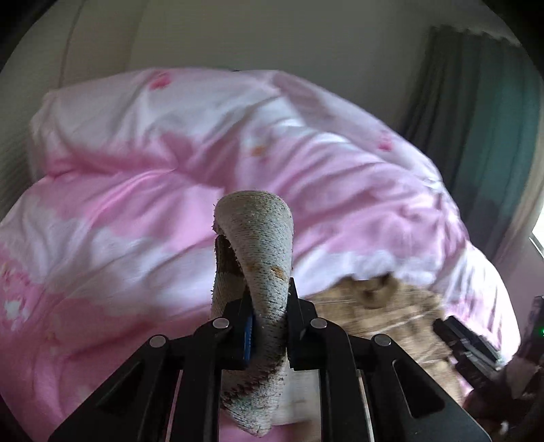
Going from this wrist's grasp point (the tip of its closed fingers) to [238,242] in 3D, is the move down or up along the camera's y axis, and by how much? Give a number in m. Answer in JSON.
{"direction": "up", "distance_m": 0.029}

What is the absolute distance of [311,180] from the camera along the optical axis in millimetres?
386

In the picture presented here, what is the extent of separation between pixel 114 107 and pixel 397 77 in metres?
2.610

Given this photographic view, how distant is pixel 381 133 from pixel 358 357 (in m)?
0.565

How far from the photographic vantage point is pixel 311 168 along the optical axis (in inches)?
15.14

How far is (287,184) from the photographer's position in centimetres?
38.1

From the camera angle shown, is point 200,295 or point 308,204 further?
point 308,204

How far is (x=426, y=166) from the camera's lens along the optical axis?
0.552 meters

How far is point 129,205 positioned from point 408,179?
0.600 metres

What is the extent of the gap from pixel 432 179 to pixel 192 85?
0.785 meters

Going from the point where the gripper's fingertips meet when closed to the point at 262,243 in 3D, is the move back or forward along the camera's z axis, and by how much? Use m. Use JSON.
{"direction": "back", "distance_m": 0.036}

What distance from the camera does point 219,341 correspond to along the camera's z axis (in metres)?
0.067

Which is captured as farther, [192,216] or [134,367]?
[192,216]

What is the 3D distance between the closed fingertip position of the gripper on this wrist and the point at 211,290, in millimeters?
144

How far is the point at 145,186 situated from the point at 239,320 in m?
0.332

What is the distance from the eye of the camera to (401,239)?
372mm

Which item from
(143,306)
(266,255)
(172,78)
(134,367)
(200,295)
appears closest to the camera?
(134,367)

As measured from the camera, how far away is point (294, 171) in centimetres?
37.8

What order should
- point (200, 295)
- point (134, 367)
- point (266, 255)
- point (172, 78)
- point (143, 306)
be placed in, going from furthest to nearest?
point (172, 78), point (200, 295), point (143, 306), point (266, 255), point (134, 367)

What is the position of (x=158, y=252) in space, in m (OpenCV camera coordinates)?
(-0.153, 0.031, 0.262)

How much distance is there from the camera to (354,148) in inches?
16.76

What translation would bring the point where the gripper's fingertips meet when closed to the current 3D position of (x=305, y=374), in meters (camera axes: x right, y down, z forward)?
(0.043, 0.130, 0.066)

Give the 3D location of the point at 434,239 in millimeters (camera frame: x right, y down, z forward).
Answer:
(386, 20, 377)

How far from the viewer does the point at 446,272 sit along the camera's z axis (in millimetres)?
364

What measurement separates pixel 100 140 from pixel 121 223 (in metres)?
0.187

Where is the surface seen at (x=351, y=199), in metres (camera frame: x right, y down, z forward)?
(0.160, -0.059, 0.379)
